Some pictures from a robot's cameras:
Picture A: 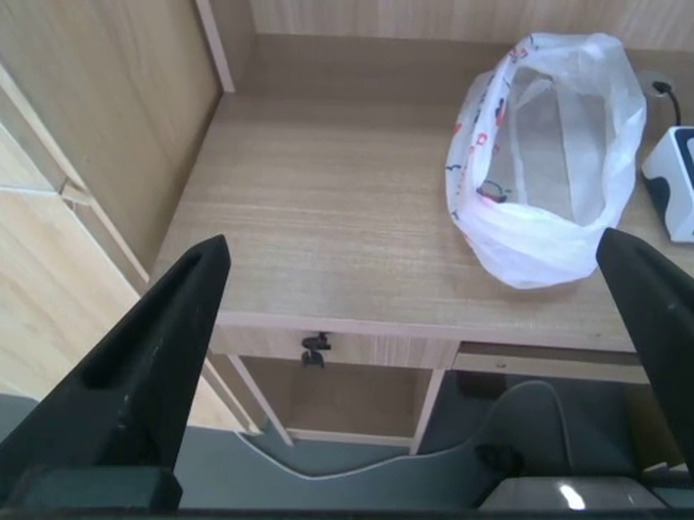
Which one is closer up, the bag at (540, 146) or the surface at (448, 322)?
the surface at (448, 322)

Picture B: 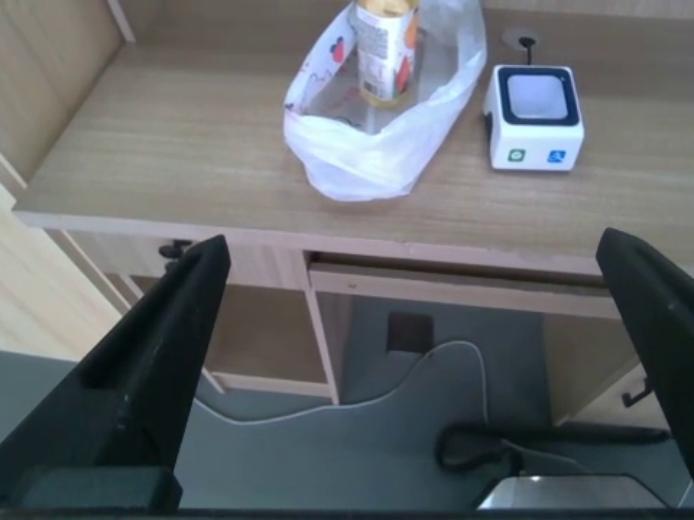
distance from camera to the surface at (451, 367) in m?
around 1.17 m

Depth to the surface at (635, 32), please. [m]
around 0.72 m

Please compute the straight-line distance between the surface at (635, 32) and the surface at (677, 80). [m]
around 0.12 m

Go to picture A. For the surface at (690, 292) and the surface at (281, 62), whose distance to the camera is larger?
the surface at (281, 62)

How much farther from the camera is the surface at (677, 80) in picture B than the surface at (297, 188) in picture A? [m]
0.10 m

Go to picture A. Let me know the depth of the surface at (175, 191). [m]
around 0.58 m

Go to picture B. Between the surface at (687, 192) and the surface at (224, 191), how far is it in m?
around 0.53 m

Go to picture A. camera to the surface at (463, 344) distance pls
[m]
around 0.55 m

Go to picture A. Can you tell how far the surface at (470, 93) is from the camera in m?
around 0.61 m

